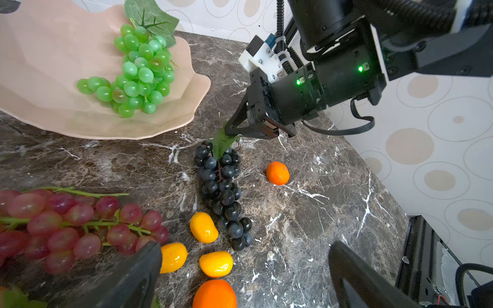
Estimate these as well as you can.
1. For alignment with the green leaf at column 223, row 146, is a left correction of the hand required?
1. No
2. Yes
2.
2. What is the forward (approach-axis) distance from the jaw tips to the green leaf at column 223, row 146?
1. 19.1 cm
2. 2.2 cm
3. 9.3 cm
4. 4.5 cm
1.
